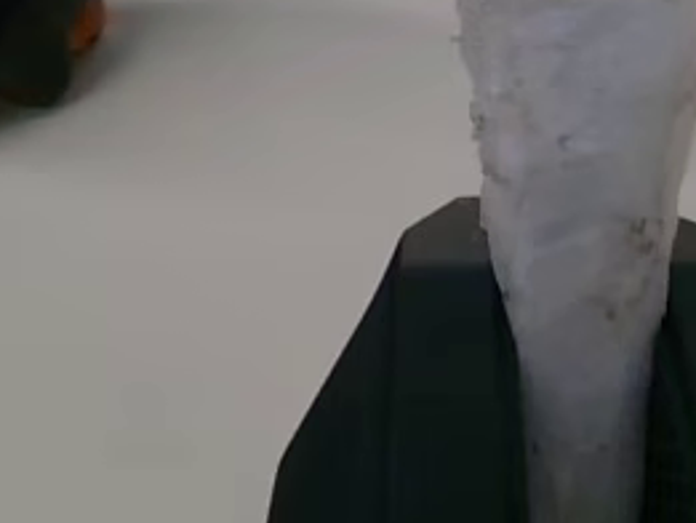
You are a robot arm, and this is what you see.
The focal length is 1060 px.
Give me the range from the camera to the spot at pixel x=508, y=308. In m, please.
Roughly 0.070 meters from the viewpoint.
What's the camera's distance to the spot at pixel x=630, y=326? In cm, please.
Roughly 6.7 centimeters.
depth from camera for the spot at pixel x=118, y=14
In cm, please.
Roughly 28.2 centimeters from the viewpoint.
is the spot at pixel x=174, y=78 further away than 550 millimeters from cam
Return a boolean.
false
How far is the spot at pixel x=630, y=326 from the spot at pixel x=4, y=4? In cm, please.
~19.4 centimeters
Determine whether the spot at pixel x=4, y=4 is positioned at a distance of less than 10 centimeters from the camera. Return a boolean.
false
